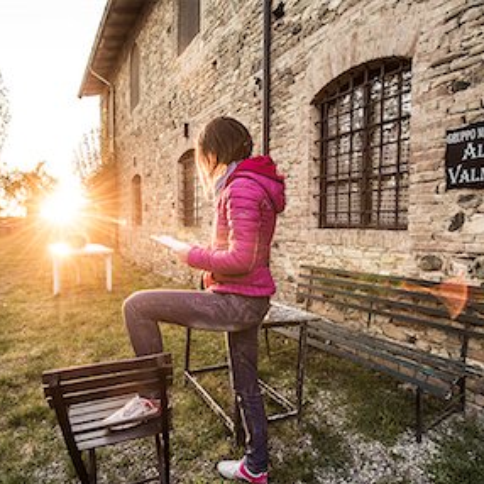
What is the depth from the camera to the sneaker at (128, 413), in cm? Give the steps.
Opposite edges: (108, 430), (155, 399)
True span parallel to the image plane ≈ 27.2 cm
Span in the image = √((155 − 108)² + (430 − 399)²) = 56 px
Focal length ≈ 390 px
Depth = focal length × true span / span in the image = 390 × 27.2 / 56 = 189.4 cm
